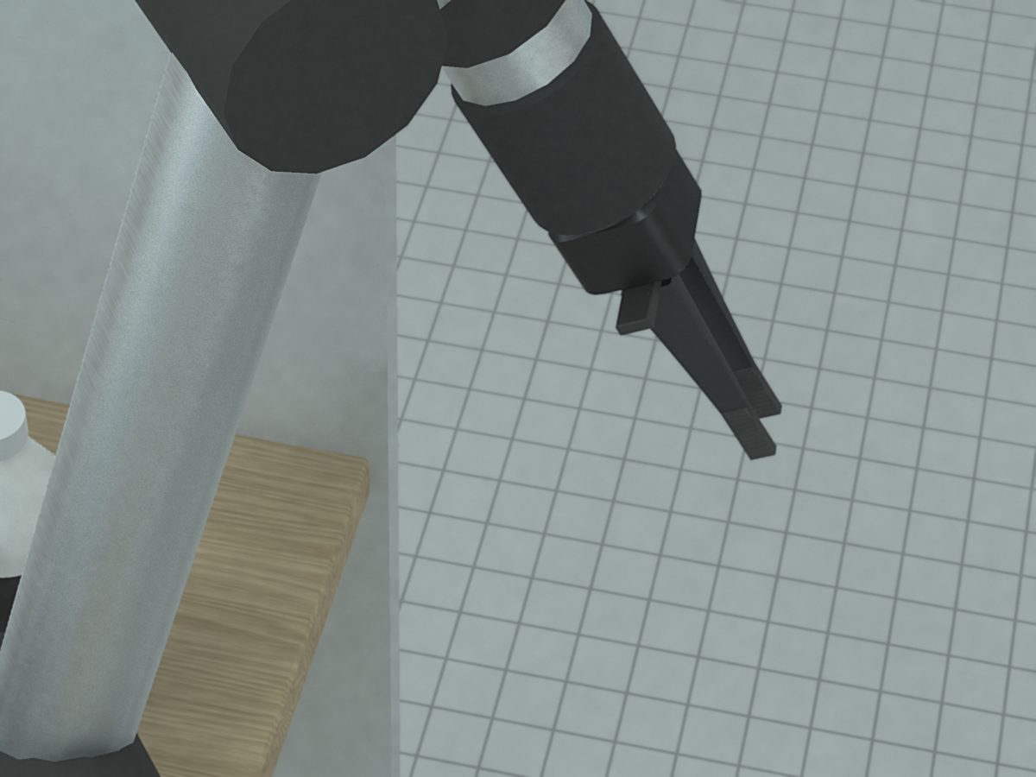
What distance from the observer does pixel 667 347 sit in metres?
1.178

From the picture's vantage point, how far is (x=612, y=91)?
1.084m

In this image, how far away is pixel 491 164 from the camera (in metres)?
2.739

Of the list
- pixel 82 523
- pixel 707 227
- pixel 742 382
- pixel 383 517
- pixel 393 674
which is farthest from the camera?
pixel 707 227

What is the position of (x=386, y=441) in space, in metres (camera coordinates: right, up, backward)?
(-0.066, -0.026, -1.400)

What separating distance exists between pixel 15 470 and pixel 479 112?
10.74 inches

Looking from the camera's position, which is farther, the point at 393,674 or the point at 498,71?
the point at 393,674

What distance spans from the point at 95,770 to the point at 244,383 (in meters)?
0.187

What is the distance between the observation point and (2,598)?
4.041ft

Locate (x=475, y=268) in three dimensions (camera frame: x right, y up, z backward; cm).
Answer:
(-4.0, 11.2, -263.8)

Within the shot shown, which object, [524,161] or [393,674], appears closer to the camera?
[524,161]

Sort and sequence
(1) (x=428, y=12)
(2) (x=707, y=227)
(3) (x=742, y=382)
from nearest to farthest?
(1) (x=428, y=12) → (3) (x=742, y=382) → (2) (x=707, y=227)

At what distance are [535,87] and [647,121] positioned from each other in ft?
0.185

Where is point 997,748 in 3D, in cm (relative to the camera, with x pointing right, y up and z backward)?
(38.7, -29.0, -227.0)

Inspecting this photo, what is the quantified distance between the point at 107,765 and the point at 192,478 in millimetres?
147

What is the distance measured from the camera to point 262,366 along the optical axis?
4.529 ft

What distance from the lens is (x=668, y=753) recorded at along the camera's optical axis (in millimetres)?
2258

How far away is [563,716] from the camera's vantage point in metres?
2.280

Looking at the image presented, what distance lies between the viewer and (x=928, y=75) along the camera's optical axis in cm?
285.0

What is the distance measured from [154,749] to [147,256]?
0.387 metres

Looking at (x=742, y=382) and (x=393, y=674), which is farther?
(x=393, y=674)

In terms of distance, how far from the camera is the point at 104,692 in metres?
1.079

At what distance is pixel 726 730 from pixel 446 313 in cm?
52.7
